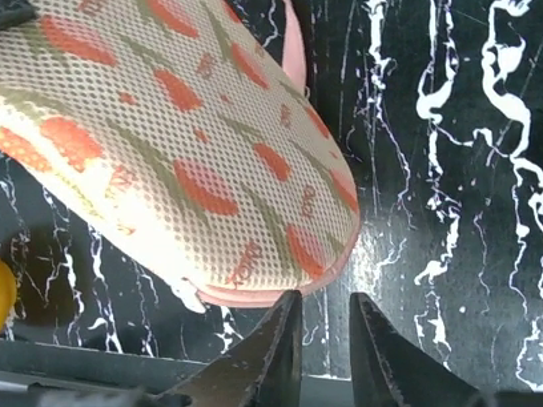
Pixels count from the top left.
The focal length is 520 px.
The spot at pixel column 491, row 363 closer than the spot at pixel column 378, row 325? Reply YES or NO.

NO

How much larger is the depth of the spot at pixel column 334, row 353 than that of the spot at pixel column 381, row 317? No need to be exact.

About 23 cm further away.

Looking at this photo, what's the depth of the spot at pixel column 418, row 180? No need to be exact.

That's 31 cm.

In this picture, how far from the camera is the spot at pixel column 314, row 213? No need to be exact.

The camera is 24 cm from the spot at pixel column 314, row 213.

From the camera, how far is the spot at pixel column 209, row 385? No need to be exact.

It's about 8 cm away.

